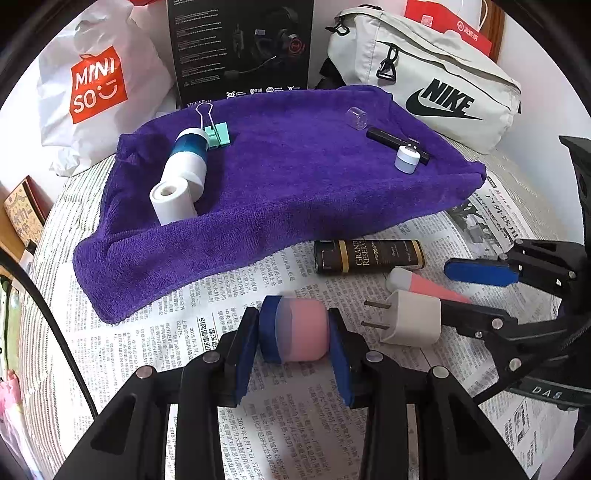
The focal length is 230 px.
<question>what is distance of the adapter located at (408, 321) to the camera
Use centimetres.</question>
<answer>~10.2 cm</answer>
<question>How much distance separates the camera from the point at (202, 95), in centimetres?</question>
<answer>~26.8 cm</answer>
<question>What's the z-distance of the blue cap located at (268, 329) from the camera, in centimetres?</question>
<answer>~10.4 cm</answer>
<question>Calculate the distance from the point at (266, 397) to the adapter located at (408, 321). Use centimetres.</question>
<answer>~8.3 cm</answer>
<question>Need depth of the point at (344, 422) from the camera. Use centimetres.</question>
<answer>~9.2 cm</answer>
<question>Please report the distance between the lens and the newspaper located at (185, 332). Use centimetres.</question>
<answer>~11.9 cm</answer>
<question>How far does the point at (120, 231) lie from the point of view of this shot, in centimetres?</question>
<answer>~12.0 cm</answer>
